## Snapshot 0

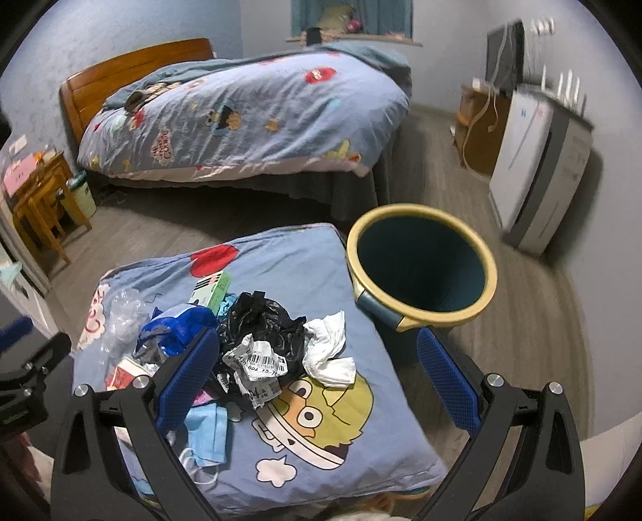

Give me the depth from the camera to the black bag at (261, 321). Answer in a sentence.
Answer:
Its depth is about 28.1 centimeters.
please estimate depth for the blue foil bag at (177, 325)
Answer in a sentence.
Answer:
The blue foil bag at (177, 325) sits about 22.5 centimeters away.
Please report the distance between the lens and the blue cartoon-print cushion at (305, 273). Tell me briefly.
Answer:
Depth: 38.0 centimeters.
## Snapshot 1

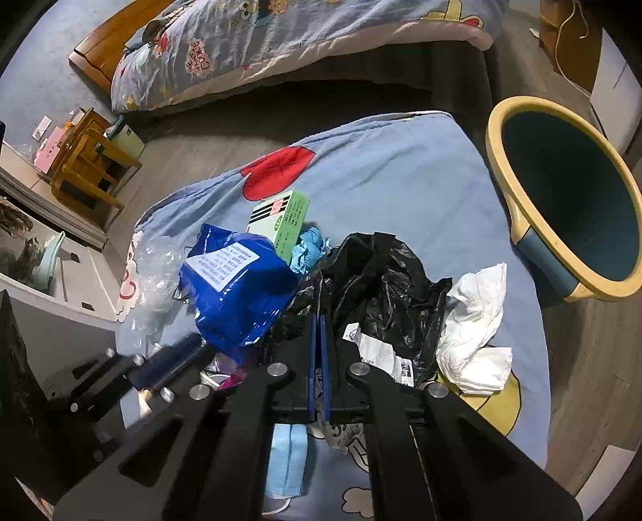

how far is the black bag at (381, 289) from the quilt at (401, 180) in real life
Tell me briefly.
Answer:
About 12.0 centimeters apart.
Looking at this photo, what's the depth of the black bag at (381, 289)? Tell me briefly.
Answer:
15.0 centimeters or so.
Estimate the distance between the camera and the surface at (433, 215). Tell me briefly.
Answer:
19.4 centimeters.
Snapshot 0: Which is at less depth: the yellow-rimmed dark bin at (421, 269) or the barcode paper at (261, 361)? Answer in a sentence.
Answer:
Pretty sure it's the barcode paper.
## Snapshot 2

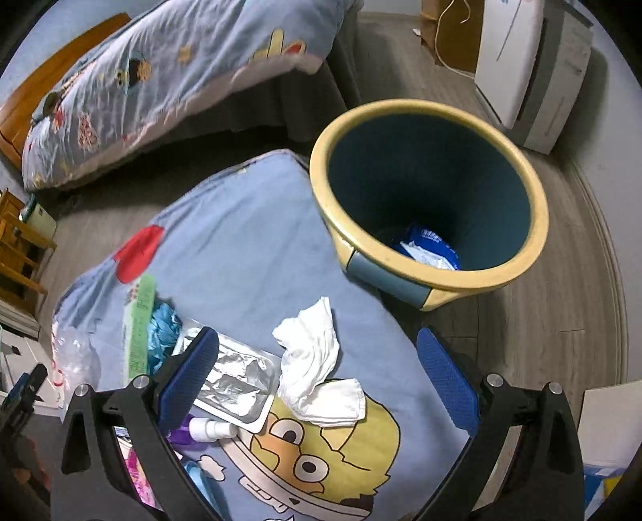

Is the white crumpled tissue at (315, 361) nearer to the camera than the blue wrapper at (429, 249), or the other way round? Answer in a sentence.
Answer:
That's the white crumpled tissue.
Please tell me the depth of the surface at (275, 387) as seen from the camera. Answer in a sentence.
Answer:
The depth is 17.4 centimeters.
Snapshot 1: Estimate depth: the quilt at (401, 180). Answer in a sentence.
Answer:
The camera is 21.4 centimeters from the quilt at (401, 180).
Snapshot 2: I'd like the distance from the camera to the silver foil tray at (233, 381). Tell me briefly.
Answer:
About 16.9 centimeters from the camera.
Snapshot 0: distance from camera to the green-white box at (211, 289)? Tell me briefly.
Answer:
Looks like 31.4 centimeters.
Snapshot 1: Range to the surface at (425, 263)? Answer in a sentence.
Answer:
It's about 18.4 centimeters away.
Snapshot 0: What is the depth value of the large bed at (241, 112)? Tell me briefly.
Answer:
Around 56.7 centimeters.
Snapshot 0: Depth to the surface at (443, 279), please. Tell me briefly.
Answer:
48.7 centimeters or so.
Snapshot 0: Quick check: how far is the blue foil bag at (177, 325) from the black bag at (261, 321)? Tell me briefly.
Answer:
Around 9.9 centimeters, point to point.
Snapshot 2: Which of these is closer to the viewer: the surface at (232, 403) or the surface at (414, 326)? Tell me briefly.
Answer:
Going with the surface at (232, 403).
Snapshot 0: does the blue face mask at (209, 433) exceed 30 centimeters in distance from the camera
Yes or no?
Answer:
no
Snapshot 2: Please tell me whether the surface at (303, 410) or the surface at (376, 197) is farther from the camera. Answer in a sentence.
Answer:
The surface at (376, 197) is deeper.
